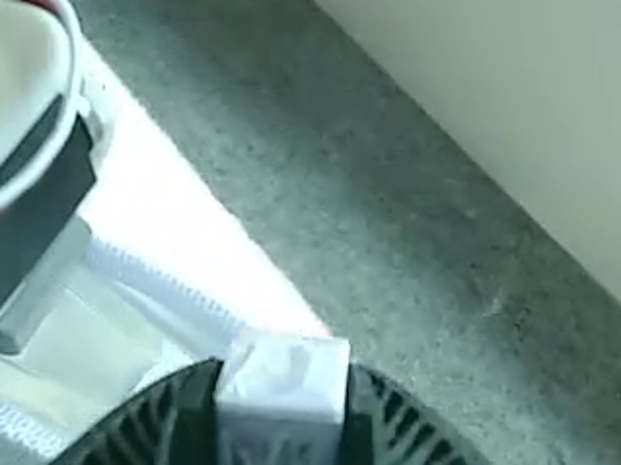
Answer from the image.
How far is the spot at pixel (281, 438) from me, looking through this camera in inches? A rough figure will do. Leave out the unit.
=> 5
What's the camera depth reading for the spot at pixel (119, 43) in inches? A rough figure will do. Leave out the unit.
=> 20
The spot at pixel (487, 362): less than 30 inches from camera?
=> yes
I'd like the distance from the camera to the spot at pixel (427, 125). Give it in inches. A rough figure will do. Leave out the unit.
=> 22
